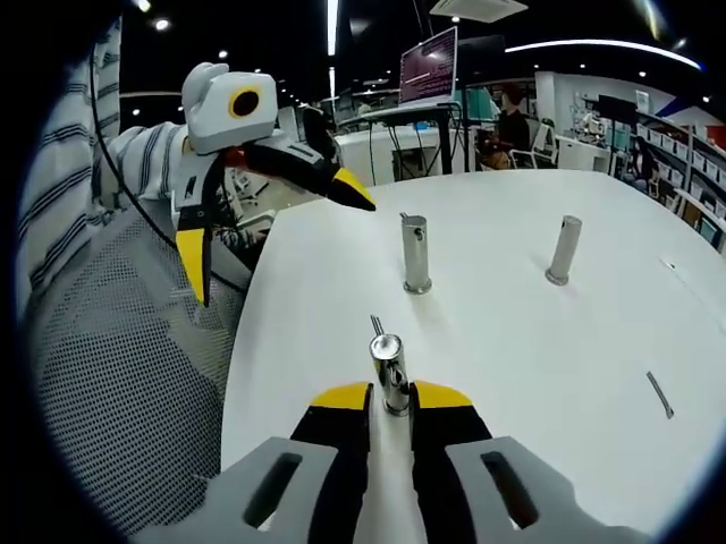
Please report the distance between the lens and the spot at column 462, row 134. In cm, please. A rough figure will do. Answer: about 162 centimeters
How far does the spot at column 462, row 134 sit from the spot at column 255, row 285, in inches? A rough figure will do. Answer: about 78 inches
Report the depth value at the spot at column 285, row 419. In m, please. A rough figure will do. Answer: about 0.13 meters
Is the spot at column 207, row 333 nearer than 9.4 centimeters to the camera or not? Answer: no
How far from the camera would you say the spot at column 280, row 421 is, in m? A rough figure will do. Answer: about 0.13 meters
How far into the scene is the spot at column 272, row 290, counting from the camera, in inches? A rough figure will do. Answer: about 10 inches
